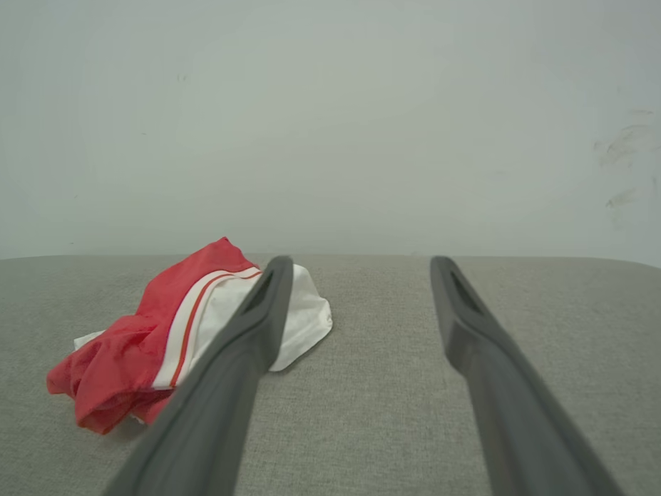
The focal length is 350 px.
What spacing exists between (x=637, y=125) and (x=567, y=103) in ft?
0.391

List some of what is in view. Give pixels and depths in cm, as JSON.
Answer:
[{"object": "garment", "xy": [138, 342], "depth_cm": 25.8}]

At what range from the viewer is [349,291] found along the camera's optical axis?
0.390m

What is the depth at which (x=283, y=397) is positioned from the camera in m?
0.263

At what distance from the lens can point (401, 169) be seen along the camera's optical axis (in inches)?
24.02

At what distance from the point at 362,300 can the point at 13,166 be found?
2.798 feet

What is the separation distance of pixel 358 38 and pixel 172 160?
1.351ft

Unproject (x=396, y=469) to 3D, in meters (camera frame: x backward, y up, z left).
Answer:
(-0.209, -0.137, -0.040)

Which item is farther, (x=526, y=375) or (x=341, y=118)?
(x=341, y=118)

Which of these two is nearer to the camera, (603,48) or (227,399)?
(227,399)

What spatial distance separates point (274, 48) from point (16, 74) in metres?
0.523

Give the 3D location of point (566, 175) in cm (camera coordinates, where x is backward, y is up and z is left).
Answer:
(-55.8, 12.4, -40.3)

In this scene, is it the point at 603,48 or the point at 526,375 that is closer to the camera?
the point at 526,375

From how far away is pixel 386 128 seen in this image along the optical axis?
1.925 ft

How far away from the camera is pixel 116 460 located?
233 millimetres

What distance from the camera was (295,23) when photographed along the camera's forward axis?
549 millimetres

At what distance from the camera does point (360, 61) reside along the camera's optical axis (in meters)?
0.552

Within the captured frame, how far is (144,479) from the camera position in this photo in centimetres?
5.4
